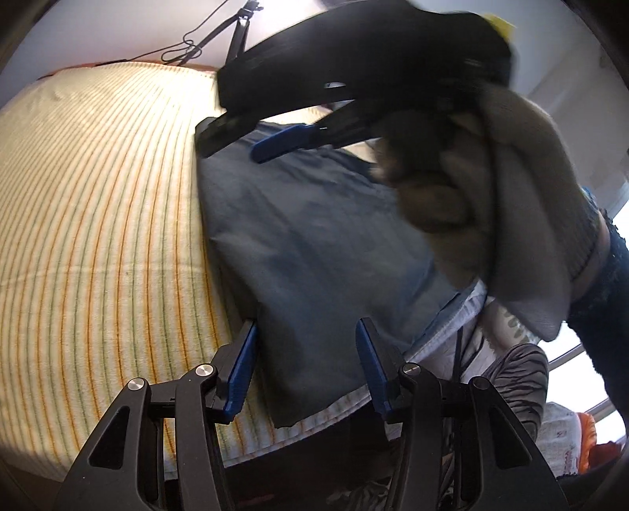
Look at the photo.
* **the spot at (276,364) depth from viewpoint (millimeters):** 121
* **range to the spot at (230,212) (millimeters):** 165
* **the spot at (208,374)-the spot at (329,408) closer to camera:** spot at (208,374)
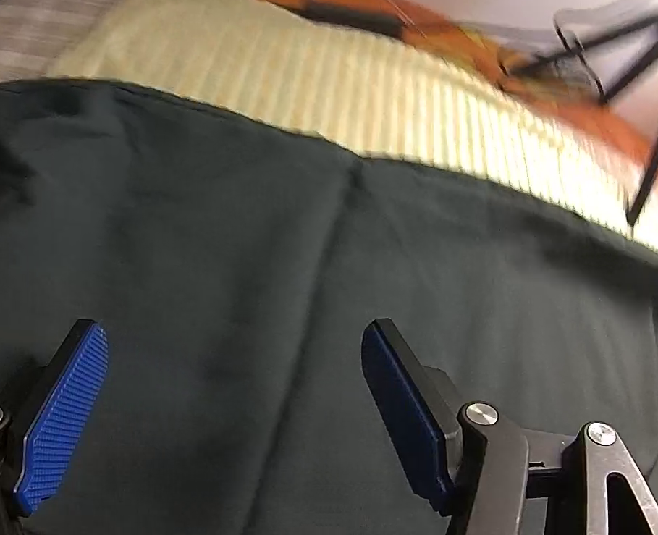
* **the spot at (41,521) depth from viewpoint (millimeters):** 94
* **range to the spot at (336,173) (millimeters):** 192
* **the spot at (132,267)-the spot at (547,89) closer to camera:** spot at (132,267)
